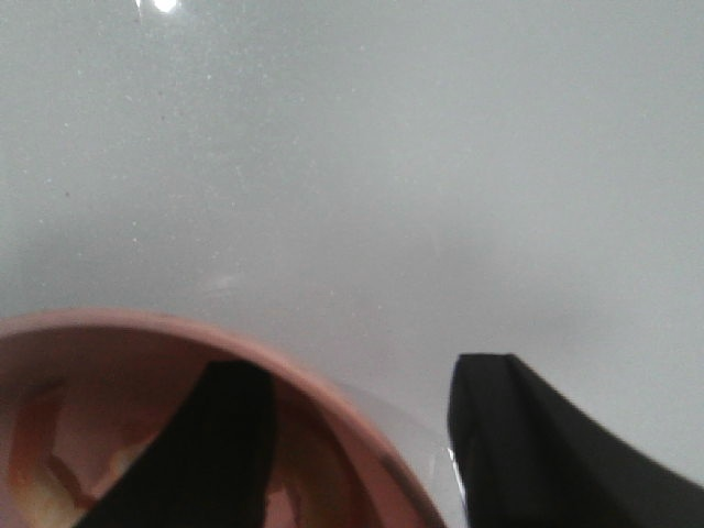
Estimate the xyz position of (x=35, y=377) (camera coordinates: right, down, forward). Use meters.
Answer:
(-0.083, 0.034, 0.146)

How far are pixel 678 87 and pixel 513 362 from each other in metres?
0.10

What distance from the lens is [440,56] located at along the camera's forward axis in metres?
0.15

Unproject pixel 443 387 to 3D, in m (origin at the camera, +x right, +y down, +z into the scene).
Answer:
(0.025, 0.037, 0.146)

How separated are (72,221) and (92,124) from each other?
0.090ft

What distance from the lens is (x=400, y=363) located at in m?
0.15

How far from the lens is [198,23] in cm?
15.1

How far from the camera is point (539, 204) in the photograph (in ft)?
0.48

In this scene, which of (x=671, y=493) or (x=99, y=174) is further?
(x=99, y=174)

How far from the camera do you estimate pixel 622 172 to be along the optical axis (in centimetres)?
14.4

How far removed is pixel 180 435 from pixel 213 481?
0.035 ft

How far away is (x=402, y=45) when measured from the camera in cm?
14.8

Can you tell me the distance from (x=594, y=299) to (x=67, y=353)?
0.463ft

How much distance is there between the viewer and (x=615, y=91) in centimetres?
14.5

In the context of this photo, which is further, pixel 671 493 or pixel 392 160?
pixel 392 160

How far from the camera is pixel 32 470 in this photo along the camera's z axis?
0.483 ft

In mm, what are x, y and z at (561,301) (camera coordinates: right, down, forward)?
(57, 13, 145)

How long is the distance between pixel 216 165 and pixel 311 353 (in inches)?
2.27

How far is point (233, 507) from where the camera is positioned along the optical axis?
0.08 meters

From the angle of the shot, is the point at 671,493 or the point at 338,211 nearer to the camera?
the point at 671,493

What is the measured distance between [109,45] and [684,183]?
0.16m
